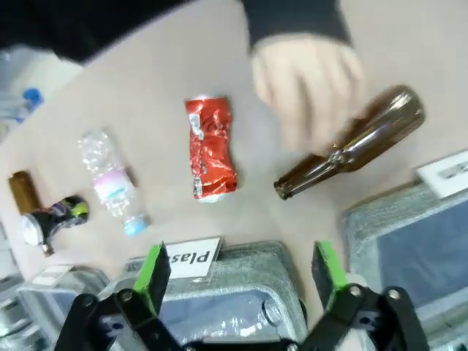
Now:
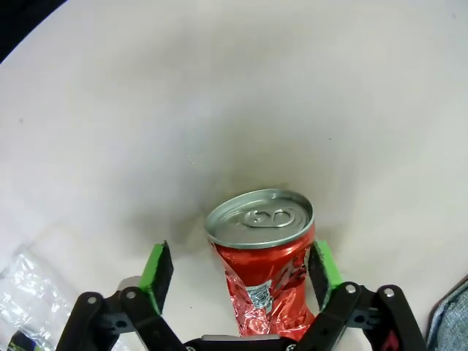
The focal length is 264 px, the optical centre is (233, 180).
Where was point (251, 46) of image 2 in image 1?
[216, 43]
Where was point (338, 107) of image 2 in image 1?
[248, 65]
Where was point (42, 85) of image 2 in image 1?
[138, 54]
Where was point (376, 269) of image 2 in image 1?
[276, 154]
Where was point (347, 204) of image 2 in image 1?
[253, 108]
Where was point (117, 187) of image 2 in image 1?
[160, 95]
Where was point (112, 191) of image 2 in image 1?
[158, 97]
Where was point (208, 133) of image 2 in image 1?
[197, 75]
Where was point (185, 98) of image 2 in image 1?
[191, 62]
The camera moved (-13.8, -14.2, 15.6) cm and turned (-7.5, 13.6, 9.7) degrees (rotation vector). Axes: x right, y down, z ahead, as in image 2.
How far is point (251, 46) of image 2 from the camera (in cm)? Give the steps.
Match in image 1: (216, 43)
Lens distortion: too large to triangulate
Estimated depth ≈ 12.0 cm
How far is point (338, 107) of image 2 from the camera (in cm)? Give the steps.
Match in image 1: (248, 65)
Lens distortion: too large to triangulate
Estimated depth ≈ 13.0 cm
